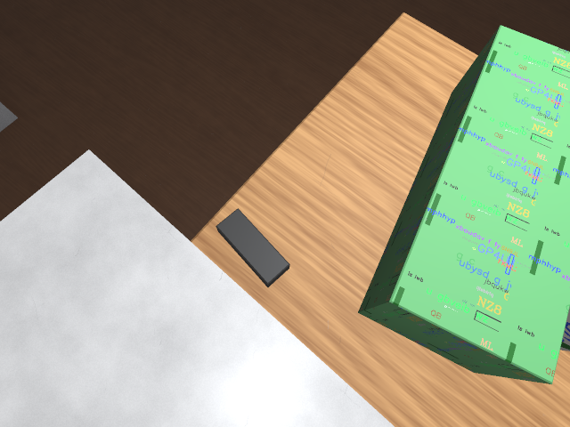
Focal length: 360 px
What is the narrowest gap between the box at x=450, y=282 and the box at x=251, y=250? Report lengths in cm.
5.8 cm.
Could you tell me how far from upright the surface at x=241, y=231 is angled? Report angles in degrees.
90 deg.
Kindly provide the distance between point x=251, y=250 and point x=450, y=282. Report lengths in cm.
12.8 cm.
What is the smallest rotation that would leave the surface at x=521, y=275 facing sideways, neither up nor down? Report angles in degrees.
90 deg.
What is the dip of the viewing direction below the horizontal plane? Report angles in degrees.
70 deg.
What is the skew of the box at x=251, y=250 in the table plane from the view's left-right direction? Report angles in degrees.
48 deg.
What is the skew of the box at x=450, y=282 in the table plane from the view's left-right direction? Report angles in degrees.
63 deg.
